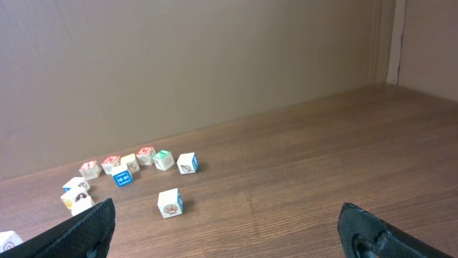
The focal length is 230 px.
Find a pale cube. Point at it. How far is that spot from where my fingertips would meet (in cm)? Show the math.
Where the fingertips would meet: pixel (226, 213), depth ≈ 9.5 cm
Pale cube: pixel (145, 154), depth ≈ 51.2 cm
Ahead = object depth - fingertip depth = 51.2 - 9.5 = 41.7 cm
Right of the fingertips ≈ -17.9 cm
Down from the fingertips ≈ 2.3 cm
Distance = sqrt(ahead^2 + right^2 + down^2) = sqrt(41.7^2 + (-17.9)^2 + 2.3^2) = 45.4 cm
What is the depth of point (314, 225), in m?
0.300
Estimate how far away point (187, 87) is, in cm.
60.0
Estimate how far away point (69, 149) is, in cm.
61.3
